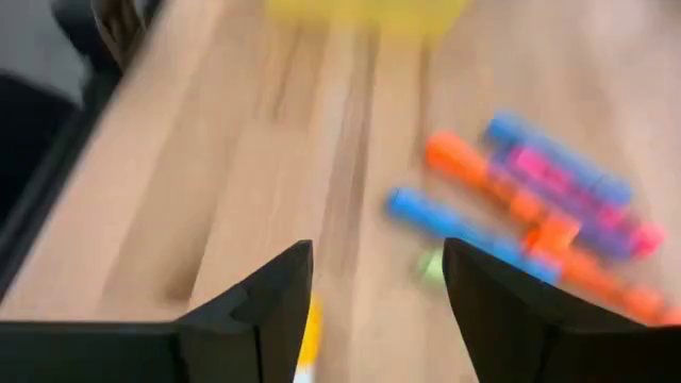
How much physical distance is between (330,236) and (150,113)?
154 mm

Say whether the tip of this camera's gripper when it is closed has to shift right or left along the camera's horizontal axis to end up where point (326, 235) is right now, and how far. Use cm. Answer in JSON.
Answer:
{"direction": "left", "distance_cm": 2.1}

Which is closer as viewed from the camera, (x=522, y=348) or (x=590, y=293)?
(x=522, y=348)

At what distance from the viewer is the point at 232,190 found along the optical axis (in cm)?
22.5

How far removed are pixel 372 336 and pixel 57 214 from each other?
198 millimetres

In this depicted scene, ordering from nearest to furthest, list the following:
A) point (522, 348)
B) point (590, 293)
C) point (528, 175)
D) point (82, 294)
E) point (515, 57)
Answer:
point (522, 348), point (82, 294), point (590, 293), point (528, 175), point (515, 57)

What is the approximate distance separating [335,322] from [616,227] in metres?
0.215

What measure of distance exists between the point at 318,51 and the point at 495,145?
16.9 cm

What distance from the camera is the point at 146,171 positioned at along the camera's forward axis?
22.1 cm

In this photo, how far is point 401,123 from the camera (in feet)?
0.902

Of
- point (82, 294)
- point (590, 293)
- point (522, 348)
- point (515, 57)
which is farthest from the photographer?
point (515, 57)

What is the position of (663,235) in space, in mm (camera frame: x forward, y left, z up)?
(269, -253, -34)

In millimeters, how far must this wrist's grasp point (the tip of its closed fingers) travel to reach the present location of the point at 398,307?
115

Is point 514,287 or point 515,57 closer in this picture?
point 514,287

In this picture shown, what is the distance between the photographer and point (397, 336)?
20.1 centimetres

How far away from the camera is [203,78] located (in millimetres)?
264

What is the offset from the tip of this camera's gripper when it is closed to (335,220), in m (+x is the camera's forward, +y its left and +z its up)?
(0.119, 0.015, 0.000)

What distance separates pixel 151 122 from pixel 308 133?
10.9 centimetres

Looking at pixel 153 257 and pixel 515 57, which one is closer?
pixel 153 257

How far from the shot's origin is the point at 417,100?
290 mm

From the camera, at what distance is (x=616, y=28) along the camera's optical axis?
0.392 meters

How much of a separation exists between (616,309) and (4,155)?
15.76 inches

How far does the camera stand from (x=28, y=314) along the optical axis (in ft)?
0.578

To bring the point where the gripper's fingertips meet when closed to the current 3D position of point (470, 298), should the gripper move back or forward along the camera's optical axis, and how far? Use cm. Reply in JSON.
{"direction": "back", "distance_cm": 2.3}

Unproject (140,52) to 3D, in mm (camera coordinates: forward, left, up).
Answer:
(264, 156, 108)

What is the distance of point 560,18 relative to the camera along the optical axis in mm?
382

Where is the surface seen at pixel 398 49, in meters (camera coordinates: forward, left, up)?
(0.315, -0.052, 0.131)
